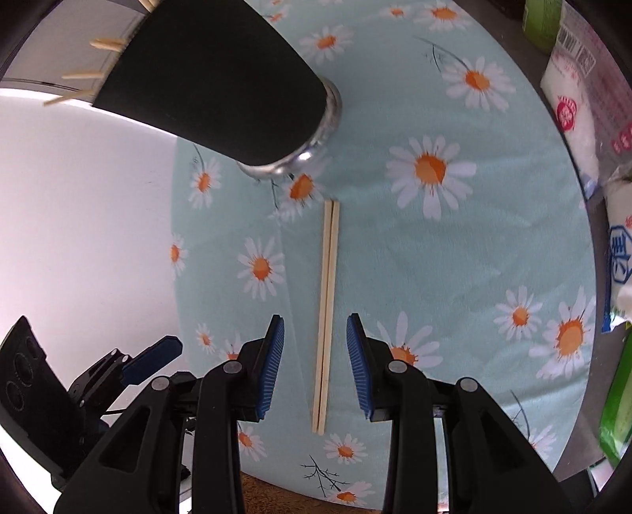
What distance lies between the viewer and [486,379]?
12.0 cm

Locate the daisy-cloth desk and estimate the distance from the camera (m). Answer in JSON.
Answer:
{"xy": [454, 256], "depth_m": 0.136}

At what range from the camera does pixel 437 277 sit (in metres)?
0.14

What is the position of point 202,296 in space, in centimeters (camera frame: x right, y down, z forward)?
(-12.2, 3.7, 24.7)

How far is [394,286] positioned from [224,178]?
7.78 inches

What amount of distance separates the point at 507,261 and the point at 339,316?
12.5 centimetres

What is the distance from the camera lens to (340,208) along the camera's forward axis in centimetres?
17.3

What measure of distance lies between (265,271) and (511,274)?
18.9 centimetres

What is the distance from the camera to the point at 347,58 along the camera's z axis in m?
0.17

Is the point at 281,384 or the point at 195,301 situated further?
the point at 195,301

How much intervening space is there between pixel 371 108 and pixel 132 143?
1599 mm

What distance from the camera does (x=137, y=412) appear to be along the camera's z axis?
0.05 m

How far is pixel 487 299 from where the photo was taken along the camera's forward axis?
0.12 m

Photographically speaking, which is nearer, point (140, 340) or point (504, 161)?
point (504, 161)

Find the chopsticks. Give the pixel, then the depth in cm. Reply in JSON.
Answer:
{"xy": [326, 316], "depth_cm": 17.6}

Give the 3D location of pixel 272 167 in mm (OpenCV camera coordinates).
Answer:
(-35, -81, 193)

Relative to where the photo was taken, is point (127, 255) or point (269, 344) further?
point (127, 255)

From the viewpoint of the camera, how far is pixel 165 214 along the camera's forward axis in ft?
4.32

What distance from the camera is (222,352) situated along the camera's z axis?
232 mm
